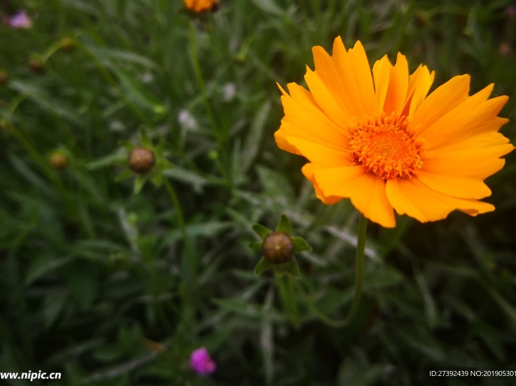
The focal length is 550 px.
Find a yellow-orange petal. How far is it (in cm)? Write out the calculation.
Pixel: (428, 201)
Endpoints: (387, 193), (490, 211)
Apparent span = √((490 − 387)² + (211 − 193)²) = 105 px
Real span ≈ 2.1 cm
Depth = focal length × real span / apparent span = 550 × 2.1 / 105 = 11.0 cm
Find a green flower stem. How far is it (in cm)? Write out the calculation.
Pixel: (205, 98)
Endpoints: (190, 24), (228, 183)
Apparent span = √((228 − 190)² + (183 − 24)²) = 163 px
Real span ≈ 5.3 cm
Depth = focal length × real span / apparent span = 550 × 5.3 / 163 = 17.9 cm
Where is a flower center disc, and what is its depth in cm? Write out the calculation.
Pixel: (386, 147)
Endpoints: (351, 128), (421, 166)
Apparent span = √((421 − 351)² + (166 − 128)²) = 80 px
Real span ≈ 1.8 cm
Depth = focal length × real span / apparent span = 550 × 1.8 / 80 = 12.4 cm
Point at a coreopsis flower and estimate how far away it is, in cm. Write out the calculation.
Pixel: (392, 137)
Endpoints: (282, 102), (500, 168)
Apparent span = √((500 − 282)² + (168 − 102)²) = 228 px
Real span ≈ 5.1 cm
Depth = focal length × real span / apparent span = 550 × 5.1 / 228 = 12.3 cm
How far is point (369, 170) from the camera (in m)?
0.124
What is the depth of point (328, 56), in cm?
12.2
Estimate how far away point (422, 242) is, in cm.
23.4
